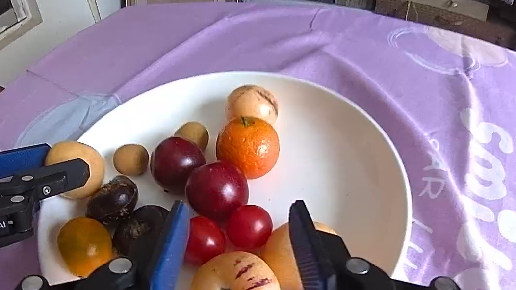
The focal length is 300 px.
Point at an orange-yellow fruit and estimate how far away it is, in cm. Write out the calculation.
Position in the image: (247, 142)
Opposite edges: (223, 128), (275, 162)
Apparent size = sqrt((275 - 223)^2 + (162 - 128)^2) = 62 px
True size: about 4.3 cm
Depth = focal length * true size / apparent size = 300 * 4.3 / 62 = 20.8 cm
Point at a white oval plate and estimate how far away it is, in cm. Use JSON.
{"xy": [338, 162], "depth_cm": 22.0}
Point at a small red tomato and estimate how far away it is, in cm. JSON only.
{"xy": [247, 228], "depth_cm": 16.6}
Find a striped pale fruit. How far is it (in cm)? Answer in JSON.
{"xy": [278, 250], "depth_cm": 15.1}
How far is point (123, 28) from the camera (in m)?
0.541
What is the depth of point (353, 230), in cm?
17.3
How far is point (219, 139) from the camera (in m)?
0.215
